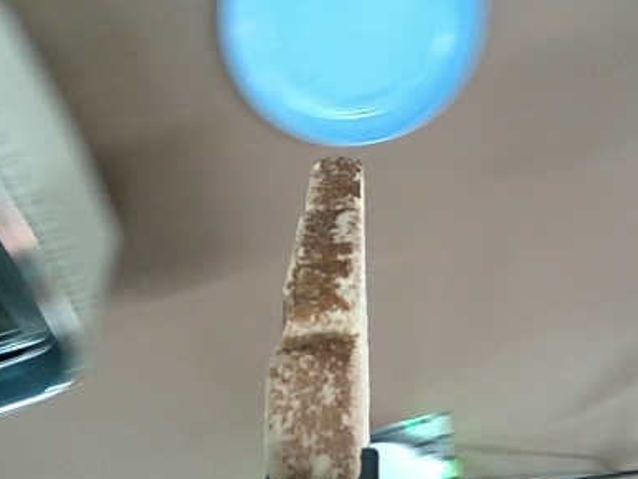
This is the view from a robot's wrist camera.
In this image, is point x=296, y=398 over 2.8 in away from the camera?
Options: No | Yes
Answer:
Yes
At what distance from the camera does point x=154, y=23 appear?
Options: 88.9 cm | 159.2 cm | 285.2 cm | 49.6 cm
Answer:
49.6 cm
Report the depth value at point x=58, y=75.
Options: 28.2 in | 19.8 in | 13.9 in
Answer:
19.8 in
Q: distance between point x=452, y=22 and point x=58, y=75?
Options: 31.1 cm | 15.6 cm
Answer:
31.1 cm
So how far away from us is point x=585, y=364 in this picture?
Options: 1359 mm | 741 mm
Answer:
741 mm
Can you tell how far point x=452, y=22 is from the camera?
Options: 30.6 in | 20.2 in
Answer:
20.2 in
